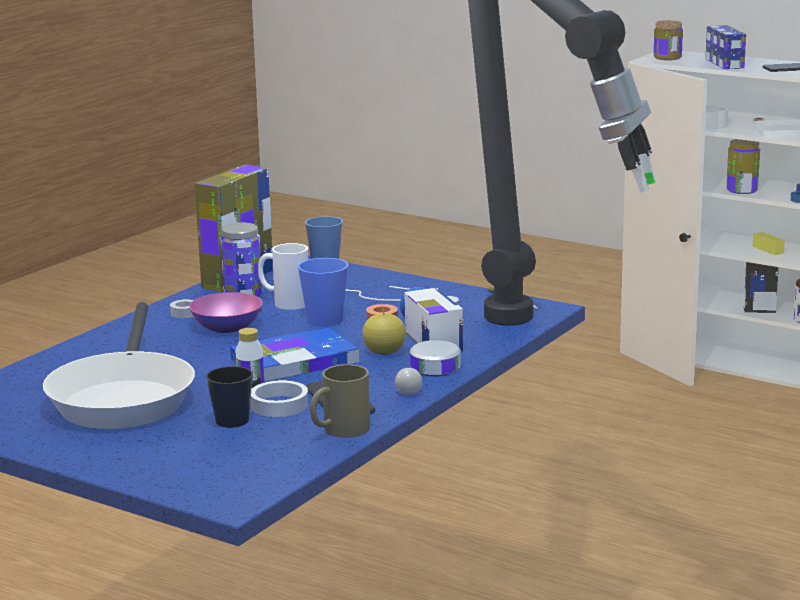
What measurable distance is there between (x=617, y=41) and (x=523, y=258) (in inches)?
18.11

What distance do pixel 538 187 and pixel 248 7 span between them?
146.3cm

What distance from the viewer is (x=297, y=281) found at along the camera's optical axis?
9.648ft

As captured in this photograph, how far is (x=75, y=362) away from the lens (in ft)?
8.532

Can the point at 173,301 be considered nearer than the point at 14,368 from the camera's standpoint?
No

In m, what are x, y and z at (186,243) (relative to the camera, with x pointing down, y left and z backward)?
(-0.214, 0.810, -5.994)

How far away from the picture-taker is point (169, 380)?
2.602 meters

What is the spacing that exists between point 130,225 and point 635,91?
3.784 meters

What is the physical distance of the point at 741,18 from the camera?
5.293m

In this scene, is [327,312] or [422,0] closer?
[327,312]

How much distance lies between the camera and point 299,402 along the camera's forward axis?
249.0 centimetres

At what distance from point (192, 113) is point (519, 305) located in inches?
143.58

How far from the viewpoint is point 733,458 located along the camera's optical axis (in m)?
4.100

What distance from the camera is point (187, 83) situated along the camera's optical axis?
244.40 inches

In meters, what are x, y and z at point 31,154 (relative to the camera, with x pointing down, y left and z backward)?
(-0.514, 1.303, -5.588)

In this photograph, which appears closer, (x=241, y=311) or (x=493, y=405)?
(x=241, y=311)

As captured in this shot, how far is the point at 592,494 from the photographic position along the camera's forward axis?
12.862 feet

